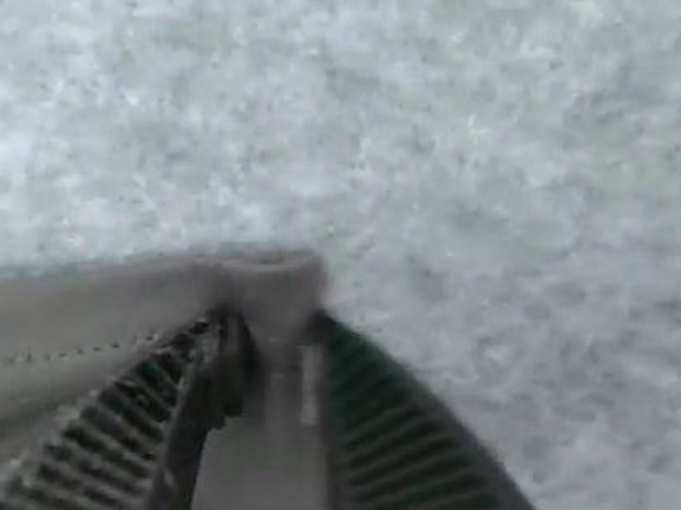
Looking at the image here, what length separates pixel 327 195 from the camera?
11.3cm

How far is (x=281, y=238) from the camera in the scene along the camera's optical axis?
11.5cm

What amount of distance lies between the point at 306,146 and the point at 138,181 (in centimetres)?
2.6

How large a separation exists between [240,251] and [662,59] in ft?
0.220

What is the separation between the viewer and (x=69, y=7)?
0.104 meters

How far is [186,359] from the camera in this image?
11.3cm

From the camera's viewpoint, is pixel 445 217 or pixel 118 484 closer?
pixel 118 484

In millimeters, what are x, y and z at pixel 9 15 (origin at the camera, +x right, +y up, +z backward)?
(-48, 34, -104)

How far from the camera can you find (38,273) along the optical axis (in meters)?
0.116

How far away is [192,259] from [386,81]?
0.040 m

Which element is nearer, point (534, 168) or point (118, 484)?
point (118, 484)

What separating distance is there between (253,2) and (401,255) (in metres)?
0.044

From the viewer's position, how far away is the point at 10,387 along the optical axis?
0.397 feet

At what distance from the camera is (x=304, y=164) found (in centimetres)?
11.2

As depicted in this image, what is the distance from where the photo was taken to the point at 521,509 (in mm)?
90

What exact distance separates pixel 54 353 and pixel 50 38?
0.050 m

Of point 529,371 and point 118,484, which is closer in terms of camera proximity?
point 118,484

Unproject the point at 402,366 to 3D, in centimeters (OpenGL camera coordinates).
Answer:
(0.9, -1.7, -11.3)

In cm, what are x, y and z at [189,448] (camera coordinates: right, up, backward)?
(-2.2, -2.8, -10.7)

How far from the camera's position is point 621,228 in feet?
0.381

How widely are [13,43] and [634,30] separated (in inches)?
3.48
